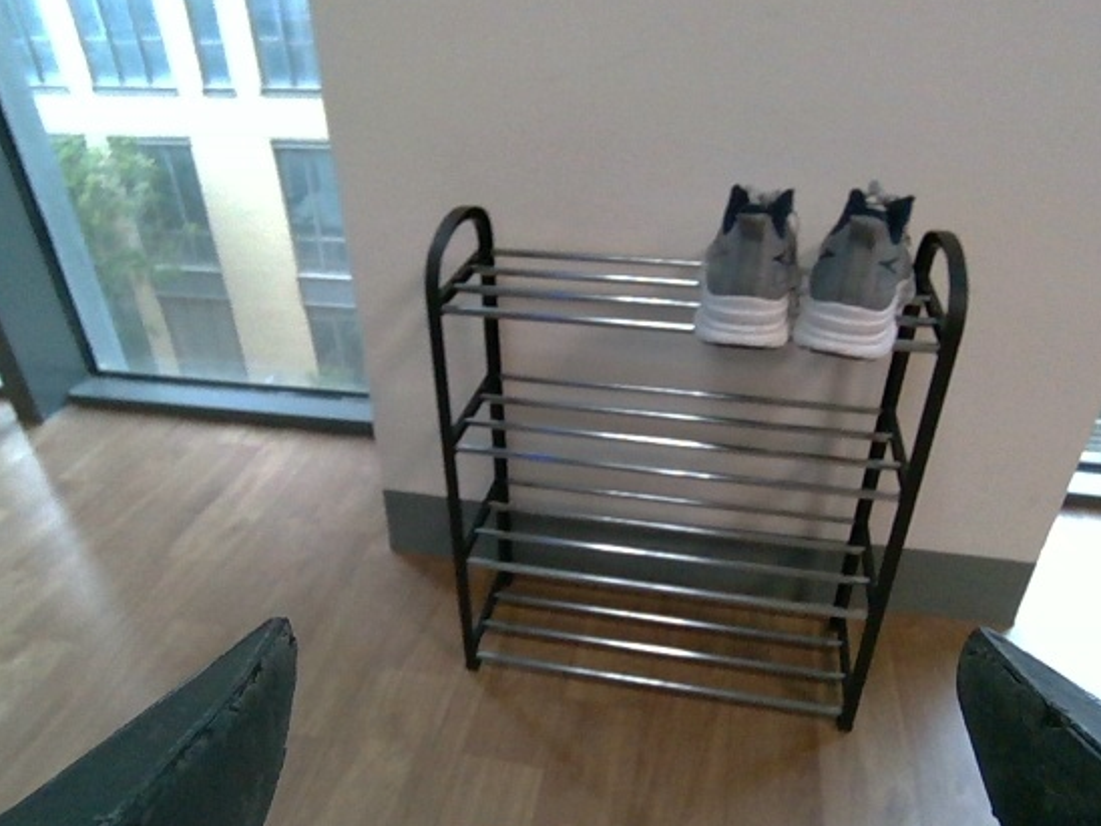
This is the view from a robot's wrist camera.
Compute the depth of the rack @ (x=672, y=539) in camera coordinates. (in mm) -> 1080 millimeters.
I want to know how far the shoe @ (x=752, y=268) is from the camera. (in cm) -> 66.4 centimeters.
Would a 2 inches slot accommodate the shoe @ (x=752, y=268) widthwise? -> No.
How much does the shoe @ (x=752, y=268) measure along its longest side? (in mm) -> 127 millimeters.
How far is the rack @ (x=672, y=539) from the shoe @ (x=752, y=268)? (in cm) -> 49.2 centimeters.
